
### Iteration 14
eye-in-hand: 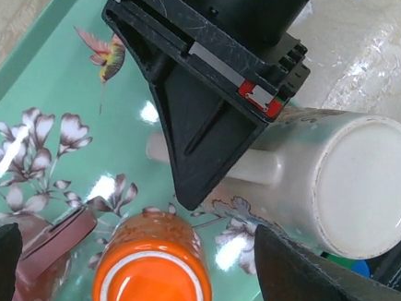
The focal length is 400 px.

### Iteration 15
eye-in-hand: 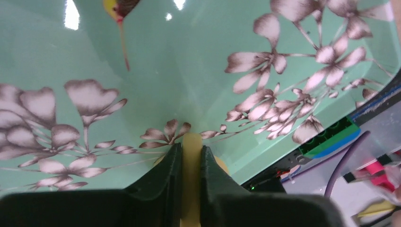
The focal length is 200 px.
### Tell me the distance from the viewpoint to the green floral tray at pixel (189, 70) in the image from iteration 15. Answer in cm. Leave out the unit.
12.3

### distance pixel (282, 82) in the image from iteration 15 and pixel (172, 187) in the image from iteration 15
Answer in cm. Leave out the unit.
12.7

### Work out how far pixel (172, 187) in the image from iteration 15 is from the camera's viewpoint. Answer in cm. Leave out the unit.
7.5

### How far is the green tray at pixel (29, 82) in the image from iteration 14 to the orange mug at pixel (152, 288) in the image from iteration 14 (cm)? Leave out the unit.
20.3

